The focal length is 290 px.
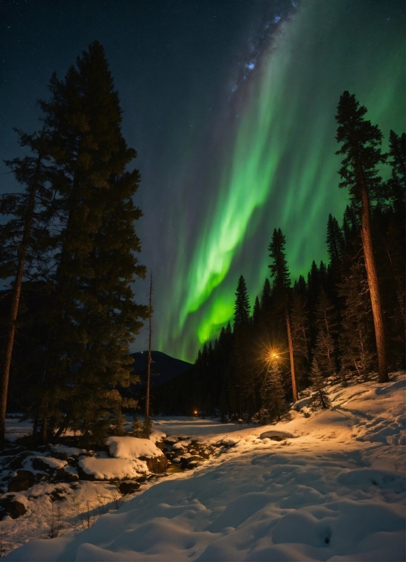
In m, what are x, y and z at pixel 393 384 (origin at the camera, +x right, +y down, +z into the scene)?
(8.95, 4.85, 13.51)

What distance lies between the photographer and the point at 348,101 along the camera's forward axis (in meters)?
17.1

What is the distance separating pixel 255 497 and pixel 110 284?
12428mm

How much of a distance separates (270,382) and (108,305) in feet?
57.9

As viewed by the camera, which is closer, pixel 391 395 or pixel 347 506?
pixel 347 506

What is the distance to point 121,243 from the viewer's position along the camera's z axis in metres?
16.2

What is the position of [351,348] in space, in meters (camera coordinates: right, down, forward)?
(15.15, 6.90, 29.23)

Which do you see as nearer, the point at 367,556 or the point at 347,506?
the point at 367,556

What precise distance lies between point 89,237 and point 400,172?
42294 millimetres

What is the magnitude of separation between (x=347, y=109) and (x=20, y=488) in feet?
78.7

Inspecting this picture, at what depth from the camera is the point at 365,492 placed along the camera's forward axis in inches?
202

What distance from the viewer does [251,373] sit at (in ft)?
142

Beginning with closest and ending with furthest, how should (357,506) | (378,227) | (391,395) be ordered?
(357,506) → (391,395) → (378,227)

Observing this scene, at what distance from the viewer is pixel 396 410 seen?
1068 cm

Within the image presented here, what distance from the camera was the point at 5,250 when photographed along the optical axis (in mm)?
13992

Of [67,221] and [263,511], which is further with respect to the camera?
[67,221]

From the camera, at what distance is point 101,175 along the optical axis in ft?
50.4

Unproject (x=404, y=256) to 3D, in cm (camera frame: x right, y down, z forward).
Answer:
(1792, -215, 2558)

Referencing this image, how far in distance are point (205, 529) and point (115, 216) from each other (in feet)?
52.3

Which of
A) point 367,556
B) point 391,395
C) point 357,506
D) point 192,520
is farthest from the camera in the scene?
point 391,395

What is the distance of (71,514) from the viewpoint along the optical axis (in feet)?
30.8

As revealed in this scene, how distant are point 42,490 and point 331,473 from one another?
10003 millimetres

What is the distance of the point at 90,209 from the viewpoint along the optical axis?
15234 millimetres
